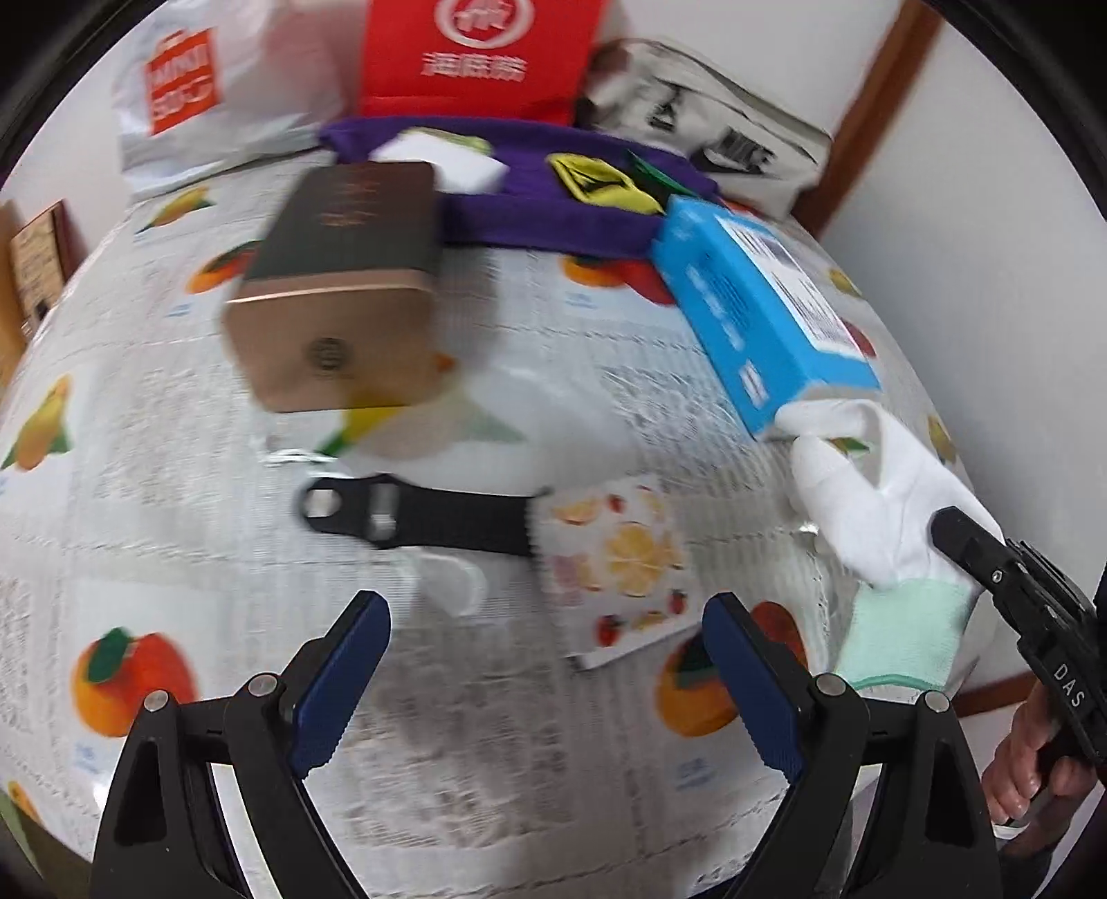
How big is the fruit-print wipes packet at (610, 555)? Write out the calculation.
Real span ≈ 6.4 cm
Opposite edges: (587, 488), (643, 645)
Apparent span = √((643 - 587)² + (645 - 488)²) = 167 px
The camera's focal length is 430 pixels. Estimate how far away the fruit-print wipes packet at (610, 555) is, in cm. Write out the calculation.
Depth = focal length · real span / apparent span = 430 · 6.4 / 167 = 16.5 cm
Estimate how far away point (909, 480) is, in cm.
12.8
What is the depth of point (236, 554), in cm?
12.4
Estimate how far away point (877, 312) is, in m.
0.509
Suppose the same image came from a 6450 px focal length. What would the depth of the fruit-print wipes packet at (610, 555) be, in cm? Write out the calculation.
Depth = focal length · real span / apparent span = 6450 · 6.4 / 167 = 247.2 cm
